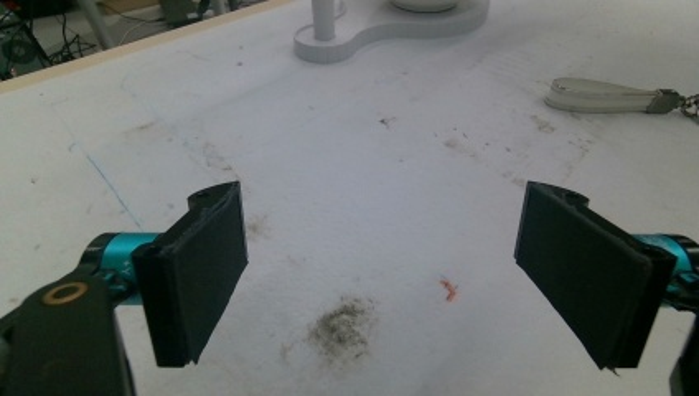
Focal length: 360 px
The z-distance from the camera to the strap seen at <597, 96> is 267 millimeters.
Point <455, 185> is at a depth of 222 millimeters.
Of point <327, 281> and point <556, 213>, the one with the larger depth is point <327, 281>.
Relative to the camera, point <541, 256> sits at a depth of 95 millimeters.
